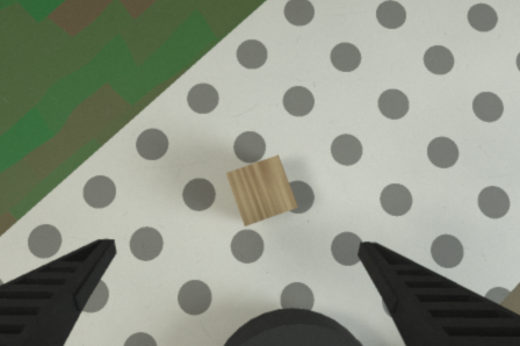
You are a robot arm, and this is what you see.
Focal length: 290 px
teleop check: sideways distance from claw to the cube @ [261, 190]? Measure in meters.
right: 0.012 meters
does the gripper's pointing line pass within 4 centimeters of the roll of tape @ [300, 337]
no
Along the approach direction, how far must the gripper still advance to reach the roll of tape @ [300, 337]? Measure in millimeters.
approximately 39 millimeters
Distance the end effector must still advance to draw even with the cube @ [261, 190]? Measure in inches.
approximately 2.8 inches
